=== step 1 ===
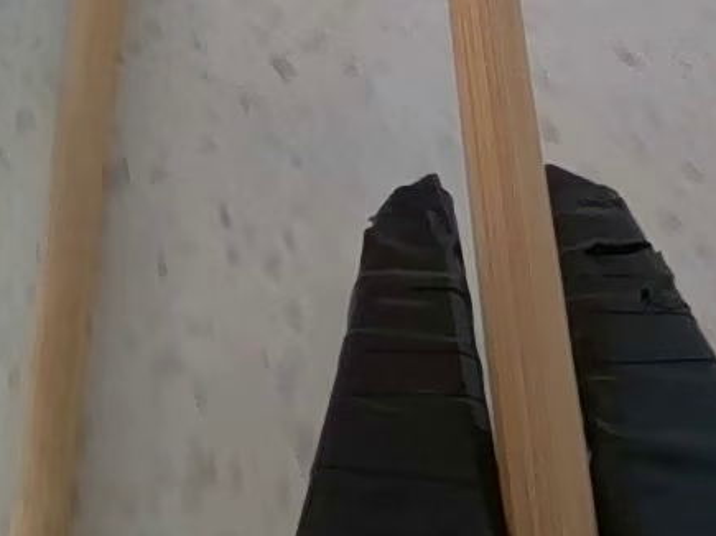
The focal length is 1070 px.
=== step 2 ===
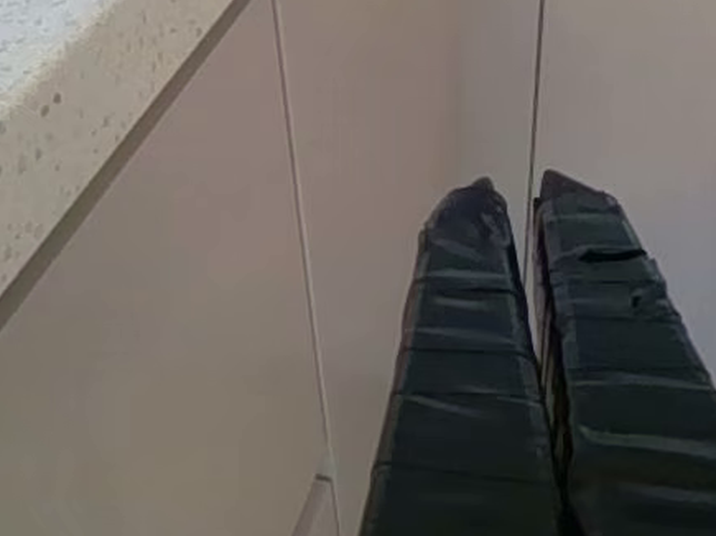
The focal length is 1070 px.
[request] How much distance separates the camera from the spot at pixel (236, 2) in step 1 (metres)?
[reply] The camera is separated from the spot at pixel (236, 2) in step 1 by 0.157m.
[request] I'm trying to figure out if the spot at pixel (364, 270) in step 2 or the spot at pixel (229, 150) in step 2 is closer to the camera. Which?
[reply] Weighing the spot at pixel (364, 270) in step 2 against the spot at pixel (229, 150) in step 2 for camera distance, the nearer is the spot at pixel (229, 150) in step 2.
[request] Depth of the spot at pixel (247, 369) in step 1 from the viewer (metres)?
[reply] The spot at pixel (247, 369) in step 1 lies at roughly 0.148m from the camera.
